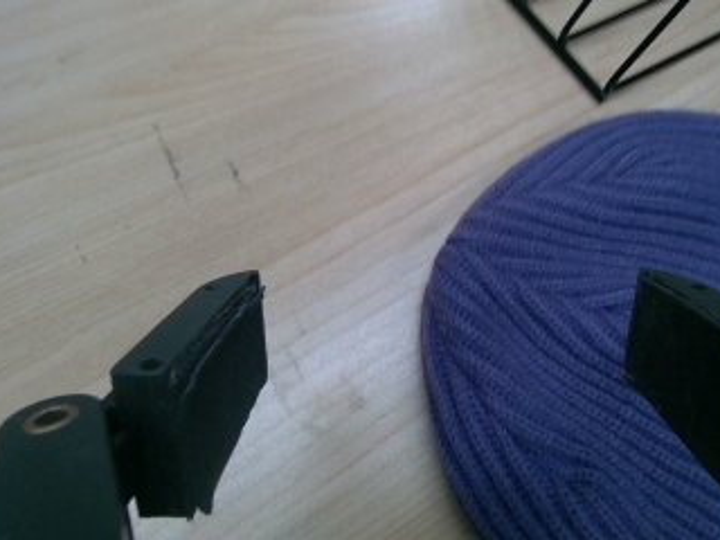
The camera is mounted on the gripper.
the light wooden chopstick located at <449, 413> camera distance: Light wooden chopstick not visible
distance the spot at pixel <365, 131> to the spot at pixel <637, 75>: 0.127m
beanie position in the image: <559, 284>
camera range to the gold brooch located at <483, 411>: No gold brooch visible
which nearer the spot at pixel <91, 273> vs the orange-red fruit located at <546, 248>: Orange-red fruit not visible
